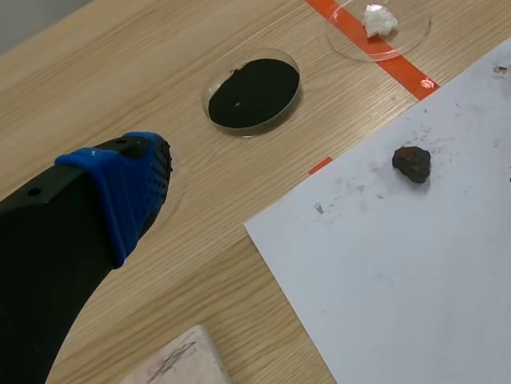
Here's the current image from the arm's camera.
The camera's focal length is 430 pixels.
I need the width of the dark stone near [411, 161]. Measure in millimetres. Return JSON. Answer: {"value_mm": 24}
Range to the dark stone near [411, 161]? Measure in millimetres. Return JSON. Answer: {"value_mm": 280}
